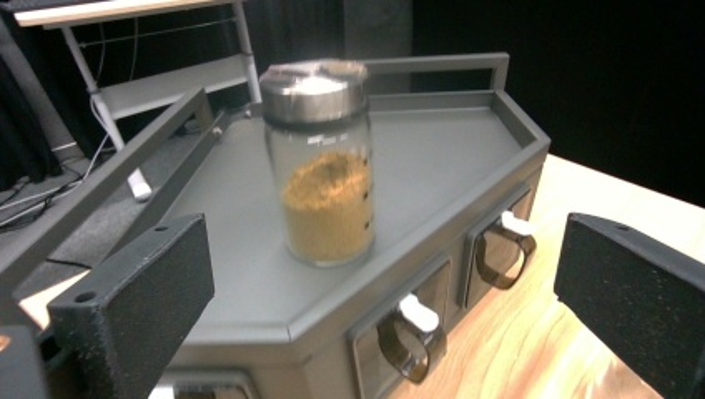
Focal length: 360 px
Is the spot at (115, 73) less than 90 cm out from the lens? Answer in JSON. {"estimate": false}
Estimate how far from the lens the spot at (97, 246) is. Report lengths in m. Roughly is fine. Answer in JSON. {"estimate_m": 1.46}
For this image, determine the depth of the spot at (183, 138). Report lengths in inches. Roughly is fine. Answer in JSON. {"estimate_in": 87}
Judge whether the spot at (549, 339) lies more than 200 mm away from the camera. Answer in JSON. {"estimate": true}
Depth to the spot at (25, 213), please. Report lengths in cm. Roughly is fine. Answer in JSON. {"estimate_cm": 165}
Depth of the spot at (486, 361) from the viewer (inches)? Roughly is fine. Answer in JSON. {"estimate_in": 11}
